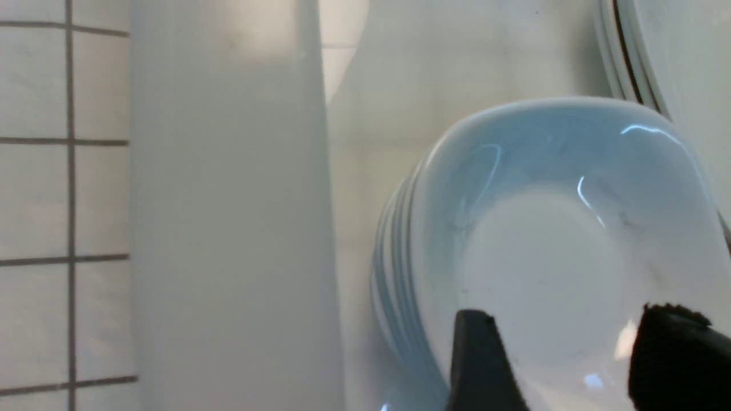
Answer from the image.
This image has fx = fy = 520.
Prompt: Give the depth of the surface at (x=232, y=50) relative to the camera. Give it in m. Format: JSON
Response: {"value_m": 0.216}

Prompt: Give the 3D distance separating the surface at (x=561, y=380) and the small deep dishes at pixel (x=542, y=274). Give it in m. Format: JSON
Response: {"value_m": 0.038}

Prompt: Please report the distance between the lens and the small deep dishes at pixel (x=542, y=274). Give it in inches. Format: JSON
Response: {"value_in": 7.6}

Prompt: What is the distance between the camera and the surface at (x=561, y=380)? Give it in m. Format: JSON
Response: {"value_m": 0.183}

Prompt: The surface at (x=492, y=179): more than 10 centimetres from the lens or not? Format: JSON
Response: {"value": true}

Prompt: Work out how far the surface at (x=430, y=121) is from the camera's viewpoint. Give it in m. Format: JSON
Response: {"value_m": 0.230}

